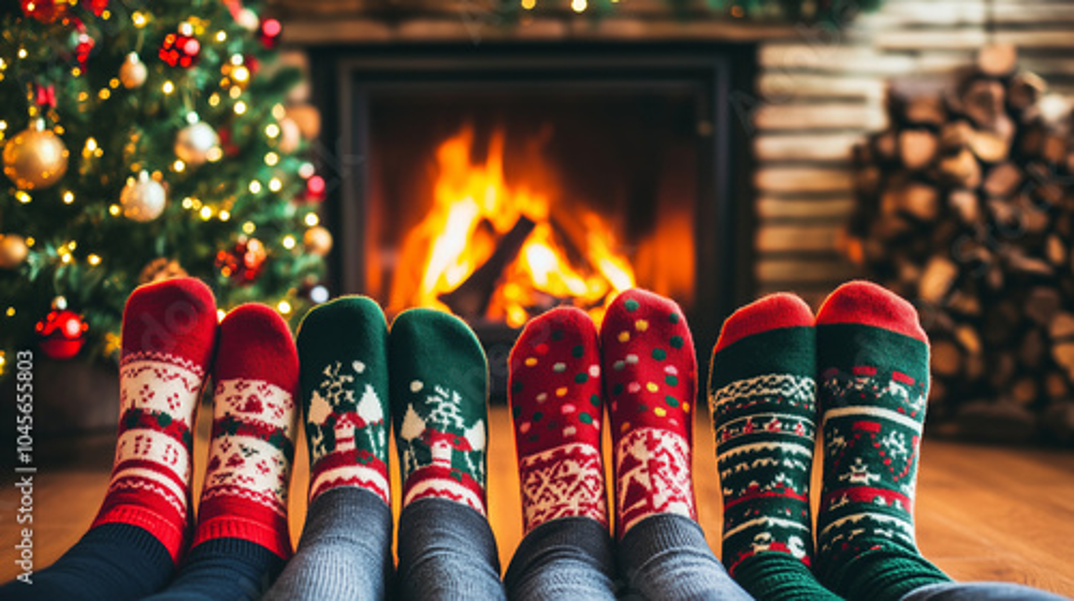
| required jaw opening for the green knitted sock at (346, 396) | 0.09 meters. |
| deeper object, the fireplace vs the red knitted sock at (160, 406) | The fireplace. |
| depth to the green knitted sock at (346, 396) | 1.36 meters. |
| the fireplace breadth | 0.75 meters. |
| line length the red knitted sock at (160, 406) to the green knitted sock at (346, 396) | 0.18 meters. |
